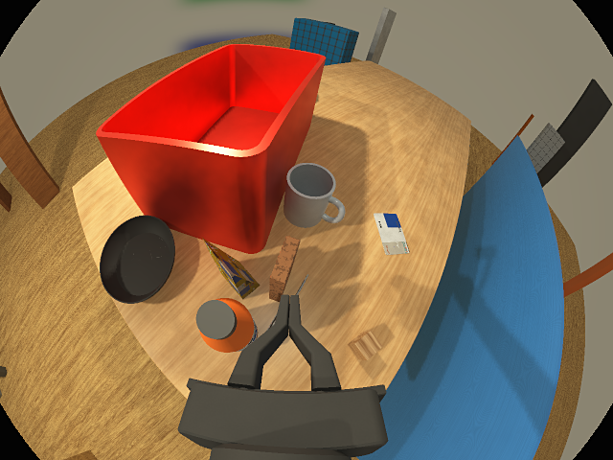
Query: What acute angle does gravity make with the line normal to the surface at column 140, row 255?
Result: Approx. 0°.
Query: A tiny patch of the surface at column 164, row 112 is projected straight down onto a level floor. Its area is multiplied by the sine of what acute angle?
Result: Approx. 0°.
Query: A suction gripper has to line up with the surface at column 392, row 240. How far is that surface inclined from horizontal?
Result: Approx. 0°.
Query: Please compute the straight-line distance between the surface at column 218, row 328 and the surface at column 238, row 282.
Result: Approx. 8 cm.
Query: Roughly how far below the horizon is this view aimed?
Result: Approx. 58°.
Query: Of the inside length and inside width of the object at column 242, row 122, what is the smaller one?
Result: Approx. 22 cm.
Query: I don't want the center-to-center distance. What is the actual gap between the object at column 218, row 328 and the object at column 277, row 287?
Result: Approx. 4 cm.
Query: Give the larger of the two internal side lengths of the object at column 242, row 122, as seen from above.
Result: Approx. 37 cm.
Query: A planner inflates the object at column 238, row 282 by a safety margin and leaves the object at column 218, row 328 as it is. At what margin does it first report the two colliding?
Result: Approx. 2 cm.
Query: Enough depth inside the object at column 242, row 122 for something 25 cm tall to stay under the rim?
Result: Nope.
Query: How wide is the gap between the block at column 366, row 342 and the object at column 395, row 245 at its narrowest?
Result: Approx. 14 cm.
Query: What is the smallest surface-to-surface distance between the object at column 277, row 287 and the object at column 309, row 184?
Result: Approx. 7 cm.
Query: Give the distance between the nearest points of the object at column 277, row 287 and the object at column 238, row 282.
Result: Approx. 2 cm.
